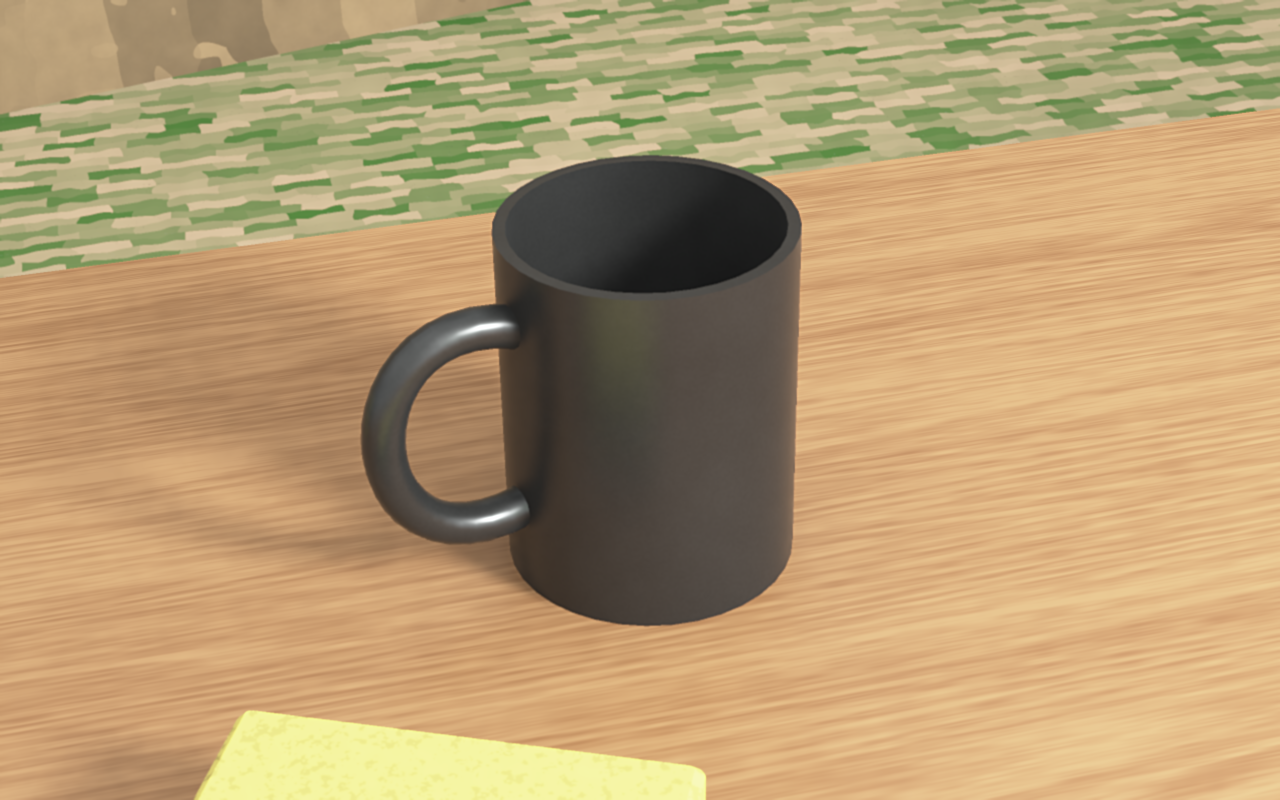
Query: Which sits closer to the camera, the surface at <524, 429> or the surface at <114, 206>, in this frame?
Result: surface at <524, 429>
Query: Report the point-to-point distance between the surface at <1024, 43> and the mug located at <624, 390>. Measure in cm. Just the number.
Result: 240.3
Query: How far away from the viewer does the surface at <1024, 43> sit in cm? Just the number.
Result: 276.7
